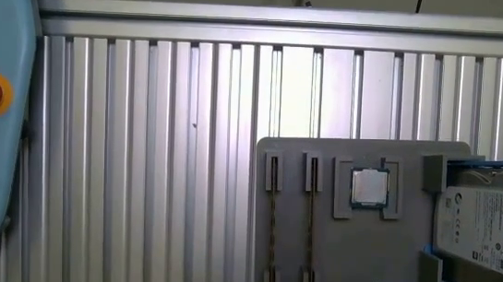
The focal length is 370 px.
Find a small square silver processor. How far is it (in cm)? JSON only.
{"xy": [370, 185], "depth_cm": 33.7}
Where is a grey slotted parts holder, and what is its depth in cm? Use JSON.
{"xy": [341, 257], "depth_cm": 35.2}
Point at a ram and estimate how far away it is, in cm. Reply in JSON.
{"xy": [271, 229], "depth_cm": 34.7}
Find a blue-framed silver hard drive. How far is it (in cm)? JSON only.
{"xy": [493, 229], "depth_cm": 26.3}
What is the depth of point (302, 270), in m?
0.351
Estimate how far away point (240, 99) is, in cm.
35.1
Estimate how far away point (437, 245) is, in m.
0.339
